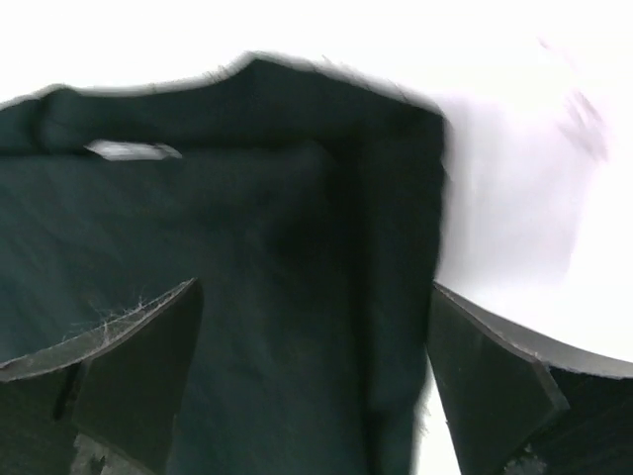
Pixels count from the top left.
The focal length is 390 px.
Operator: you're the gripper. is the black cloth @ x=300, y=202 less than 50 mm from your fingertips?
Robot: Yes
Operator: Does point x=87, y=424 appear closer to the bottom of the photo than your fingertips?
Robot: Yes
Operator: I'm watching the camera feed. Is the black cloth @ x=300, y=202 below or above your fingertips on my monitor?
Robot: Above
